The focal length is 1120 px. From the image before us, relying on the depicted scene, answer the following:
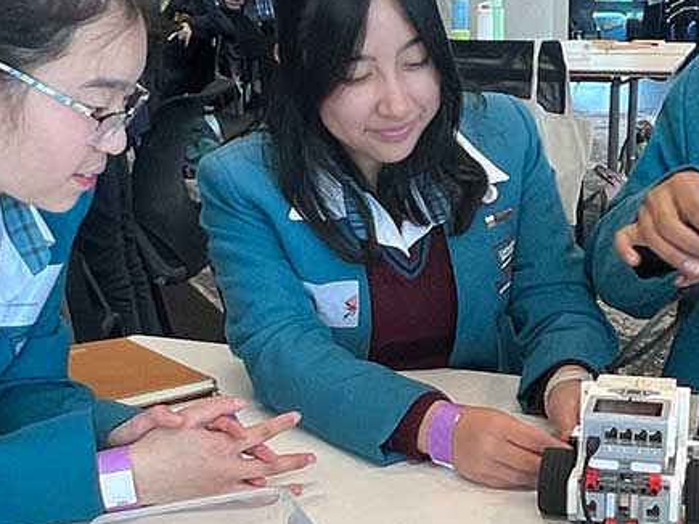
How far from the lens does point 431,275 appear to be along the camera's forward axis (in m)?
1.46

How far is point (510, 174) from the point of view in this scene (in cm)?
151

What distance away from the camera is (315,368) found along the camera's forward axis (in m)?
1.24

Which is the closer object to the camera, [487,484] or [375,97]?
[487,484]

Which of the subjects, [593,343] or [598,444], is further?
[593,343]

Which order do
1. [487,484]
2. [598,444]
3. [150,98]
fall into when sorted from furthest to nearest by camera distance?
[150,98] > [487,484] > [598,444]

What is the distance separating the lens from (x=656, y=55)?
5.01 meters

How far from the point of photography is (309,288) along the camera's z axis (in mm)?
1408

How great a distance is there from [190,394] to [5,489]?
359mm

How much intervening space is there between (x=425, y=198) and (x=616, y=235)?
0.29 meters

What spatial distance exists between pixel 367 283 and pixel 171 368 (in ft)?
0.89

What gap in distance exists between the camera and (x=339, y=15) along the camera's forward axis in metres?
1.37

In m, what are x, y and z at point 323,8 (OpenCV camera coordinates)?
(-0.03, -0.31, 1.37)

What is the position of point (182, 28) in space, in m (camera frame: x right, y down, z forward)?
(-0.58, -0.83, 4.06)

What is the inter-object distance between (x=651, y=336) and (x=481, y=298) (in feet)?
0.75

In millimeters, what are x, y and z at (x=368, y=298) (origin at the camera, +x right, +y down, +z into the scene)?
(27, 46, 1431)

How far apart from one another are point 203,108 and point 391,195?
1.63m

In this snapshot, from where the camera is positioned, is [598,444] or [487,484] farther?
[487,484]

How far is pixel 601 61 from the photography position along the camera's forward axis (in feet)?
15.9

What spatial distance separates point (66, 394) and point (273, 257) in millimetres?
292

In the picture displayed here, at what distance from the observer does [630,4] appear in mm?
10838

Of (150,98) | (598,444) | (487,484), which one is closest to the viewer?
(598,444)

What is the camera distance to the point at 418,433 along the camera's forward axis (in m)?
1.13
